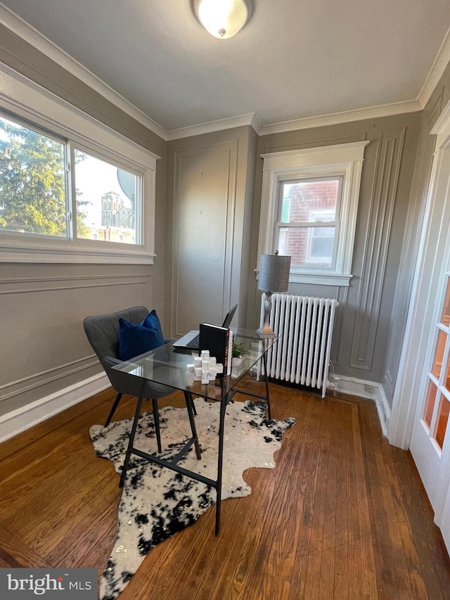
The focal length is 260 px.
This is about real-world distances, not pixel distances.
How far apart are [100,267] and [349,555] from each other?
2551mm

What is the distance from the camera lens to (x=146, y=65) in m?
1.95

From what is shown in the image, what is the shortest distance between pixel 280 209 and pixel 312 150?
61cm

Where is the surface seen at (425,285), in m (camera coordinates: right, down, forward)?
(1.35, -0.09, 1.77)

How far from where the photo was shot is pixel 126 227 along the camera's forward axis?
107 inches

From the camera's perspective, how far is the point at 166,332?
10.7ft

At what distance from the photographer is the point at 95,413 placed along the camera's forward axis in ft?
7.09

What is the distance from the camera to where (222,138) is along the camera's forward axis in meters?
2.73

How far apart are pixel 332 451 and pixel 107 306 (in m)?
2.25

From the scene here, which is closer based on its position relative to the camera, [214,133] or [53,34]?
[53,34]

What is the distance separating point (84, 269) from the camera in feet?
7.43

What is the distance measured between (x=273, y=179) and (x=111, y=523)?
300cm

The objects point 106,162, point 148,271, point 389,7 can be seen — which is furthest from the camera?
point 148,271

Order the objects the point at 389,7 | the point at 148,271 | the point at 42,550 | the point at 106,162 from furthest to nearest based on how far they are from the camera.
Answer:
the point at 148,271 > the point at 106,162 > the point at 389,7 > the point at 42,550

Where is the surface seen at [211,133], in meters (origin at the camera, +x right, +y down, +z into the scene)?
(-0.14, -1.76, 2.78)

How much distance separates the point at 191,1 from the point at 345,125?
1.68m

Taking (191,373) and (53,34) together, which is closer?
(191,373)

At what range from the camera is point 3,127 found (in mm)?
1707

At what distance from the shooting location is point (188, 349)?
1780mm

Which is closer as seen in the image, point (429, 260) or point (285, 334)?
point (429, 260)

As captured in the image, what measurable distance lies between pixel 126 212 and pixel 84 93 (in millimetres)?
968

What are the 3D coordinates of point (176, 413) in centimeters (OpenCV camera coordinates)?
(-41, 95, 221)

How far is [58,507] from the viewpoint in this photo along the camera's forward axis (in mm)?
1353
